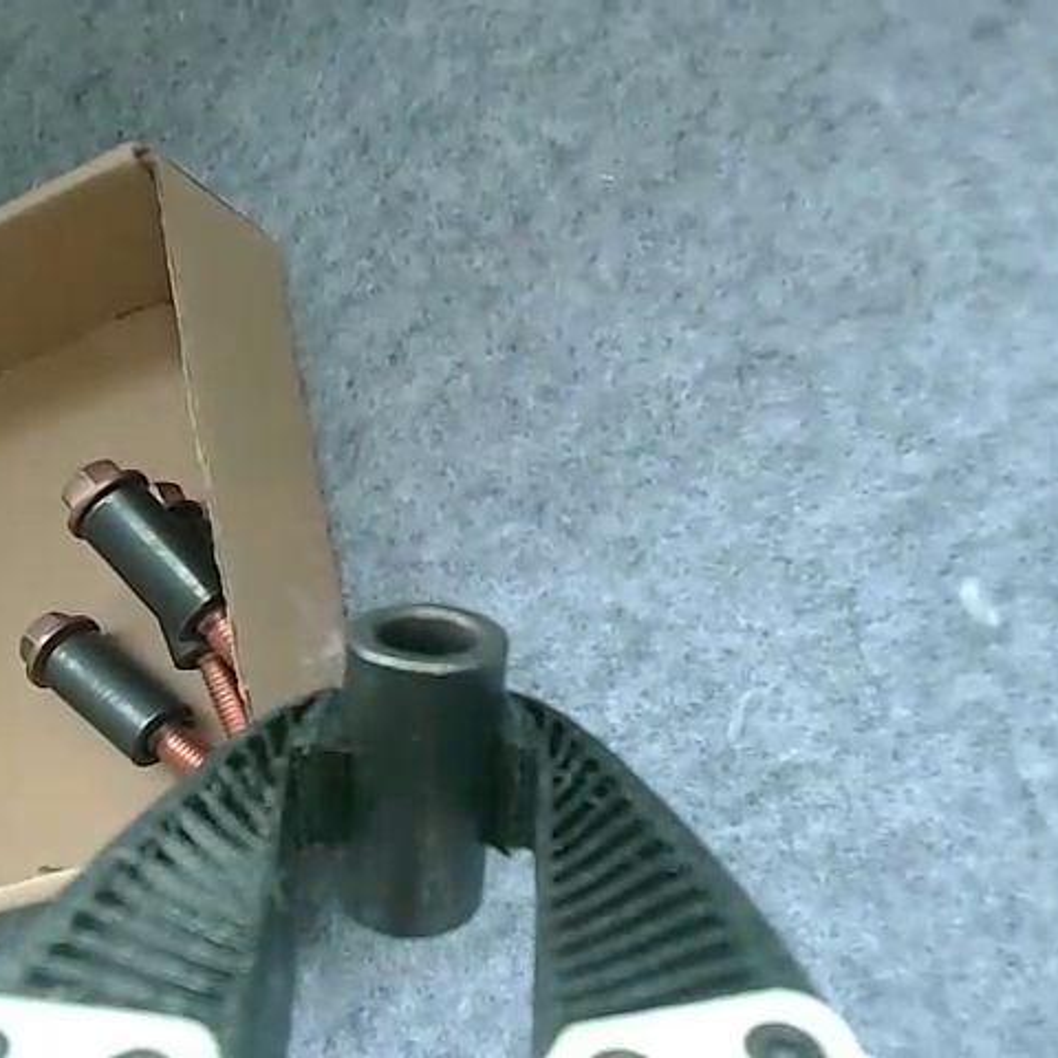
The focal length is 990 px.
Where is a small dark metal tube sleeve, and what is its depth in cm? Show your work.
Position in the image: (426, 810)
Endpoints: (350, 768), (493, 773)
Apparent size = sqrt((493 - 350)^2 + (773 - 768)^2) = 143 px
True size: about 1.6 cm
Depth = focal length * true size / apparent size = 990 * 1.6 / 143 = 11.1 cm
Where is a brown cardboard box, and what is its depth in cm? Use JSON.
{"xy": [98, 320], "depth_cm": 27.2}
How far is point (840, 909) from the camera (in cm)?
18.5
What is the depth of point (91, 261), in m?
0.24
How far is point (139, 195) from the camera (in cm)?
22.4
